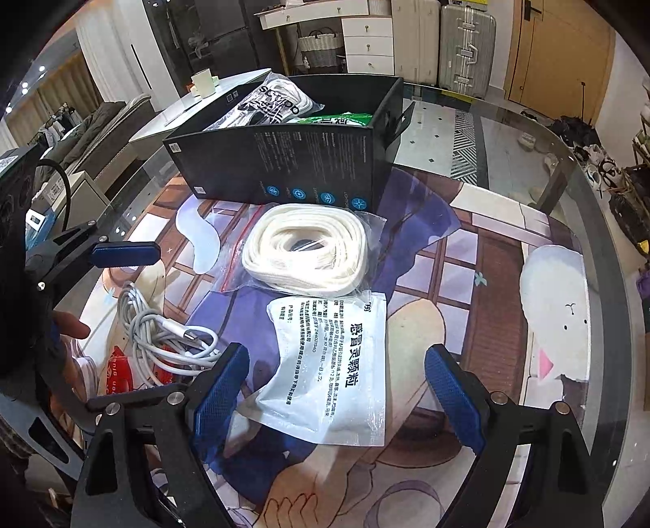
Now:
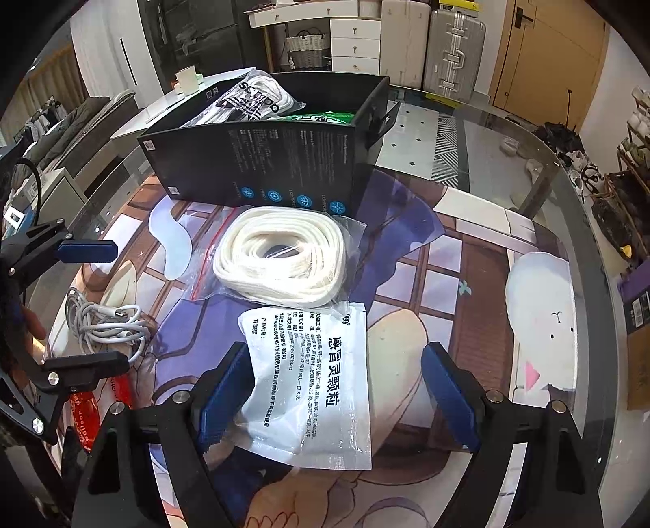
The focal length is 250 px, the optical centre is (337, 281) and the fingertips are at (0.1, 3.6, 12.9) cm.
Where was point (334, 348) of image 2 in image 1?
[356, 334]
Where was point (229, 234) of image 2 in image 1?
[256, 230]
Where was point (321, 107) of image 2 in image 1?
[339, 107]
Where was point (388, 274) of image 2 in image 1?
[408, 266]
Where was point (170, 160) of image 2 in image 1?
[196, 161]
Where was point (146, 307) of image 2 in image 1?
[175, 300]
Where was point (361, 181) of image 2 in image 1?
[381, 178]
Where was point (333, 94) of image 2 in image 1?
[350, 96]
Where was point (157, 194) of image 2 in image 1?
[183, 193]
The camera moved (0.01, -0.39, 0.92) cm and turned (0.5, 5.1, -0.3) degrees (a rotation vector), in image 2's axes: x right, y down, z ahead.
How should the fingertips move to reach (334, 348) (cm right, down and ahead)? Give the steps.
Same point in image 1: (356, 334)
Lens distortion: small
Without the rotation = (356, 334) rotated by (-0.5, -5.1, 0.3) degrees = (333, 336)
Parallax in y = 336 - 348 = -12 px
Pixels from centre = 336 - 281 = 55 px
Depth = (focal length × move down - pixels from centre × move ahead) / parallax = (250 × (-0.39) - 55 × 0.92) / (-12) = (-97.5 - 50.6) / (-12) = -148.1 / (-12) = 12.3 cm
Right of the camera = (x - centre x) × depth / focal length = (334 - 337) × 12.3 / 250 = -0.1 cm
Down from the camera = (y - centre y) × depth / focal length = (348 - 281) × 12.3 / 250 = 3.3 cm
From the fingertips = (right, down, depth) - fingertips = (-0.1, 3.3, 12.3) - (0.1, 3.6, 12.9) = (-0.2, -0.3, -0.6) cm
Between the fingers? yes
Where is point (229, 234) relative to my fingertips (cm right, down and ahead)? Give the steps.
Same point in image 1: (256, 230)
Lens distortion: small
Without the rotation = (256, 230) rotated by (-0.5, -5.1, 0.3) degrees = (231, 230)
Parallax in y = 230 - 234 = -4 px, too small to triangulate
Depth ≈ 14.4 cm
Right of the camera ≈ -6.8 cm
Down from the camera ≈ -2.9 cm
From the fingertips = (right, down, depth) - fingertips = (-6.8, -2.9, 14.4) - (0.1, 3.6, 12.9) = (-6.9, -6.5, 1.5) cm
Between the fingers? no
